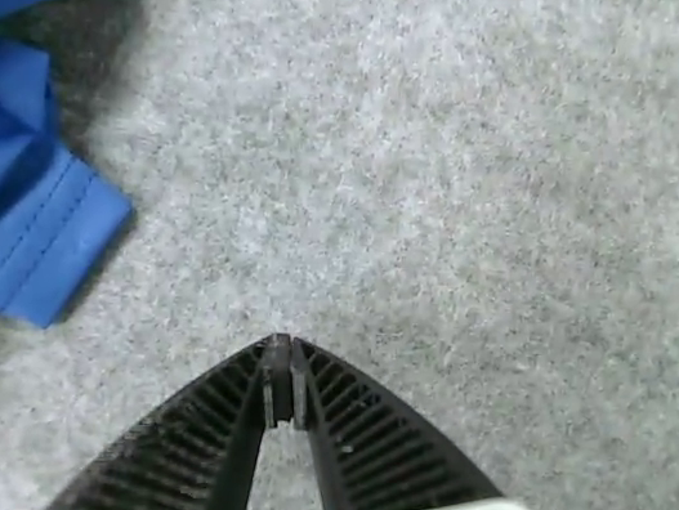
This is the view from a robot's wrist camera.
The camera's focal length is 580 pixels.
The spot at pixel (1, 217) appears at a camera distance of 0.13 m.
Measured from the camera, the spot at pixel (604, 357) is 0.16 m away.
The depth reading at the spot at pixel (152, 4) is 0.15 m.
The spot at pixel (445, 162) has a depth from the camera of 0.16 m.
